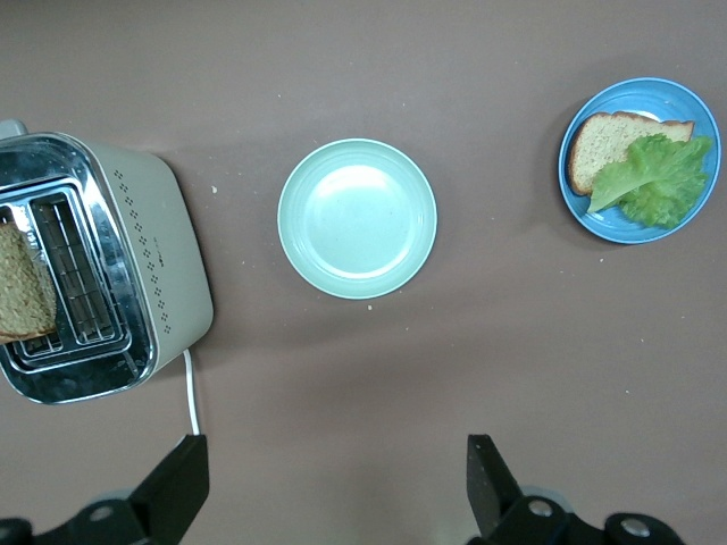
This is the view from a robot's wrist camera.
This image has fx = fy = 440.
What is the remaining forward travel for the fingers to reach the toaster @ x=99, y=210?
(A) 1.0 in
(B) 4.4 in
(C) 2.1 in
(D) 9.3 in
D
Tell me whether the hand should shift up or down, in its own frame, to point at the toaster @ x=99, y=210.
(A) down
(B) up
B
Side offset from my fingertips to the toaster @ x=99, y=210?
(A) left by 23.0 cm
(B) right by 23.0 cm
A
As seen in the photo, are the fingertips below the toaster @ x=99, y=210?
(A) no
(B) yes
B
